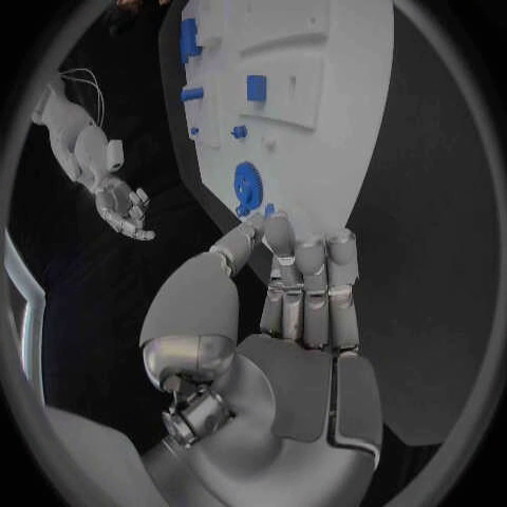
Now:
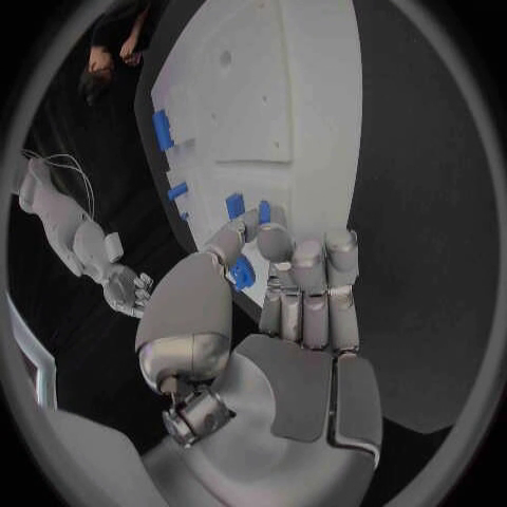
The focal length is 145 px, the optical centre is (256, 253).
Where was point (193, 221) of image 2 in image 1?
[202, 137]
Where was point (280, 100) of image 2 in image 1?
out of view
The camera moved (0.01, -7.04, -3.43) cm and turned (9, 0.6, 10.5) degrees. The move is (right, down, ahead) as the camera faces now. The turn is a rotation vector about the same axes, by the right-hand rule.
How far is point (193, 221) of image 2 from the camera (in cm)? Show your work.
Match in image 1: (202, 137)
Lens distortion: too large to triangulate
Depth: about 32.0 cm
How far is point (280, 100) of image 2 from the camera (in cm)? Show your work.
Match in image 1: out of view, so can't triangulate
Depth: about 8.4 cm
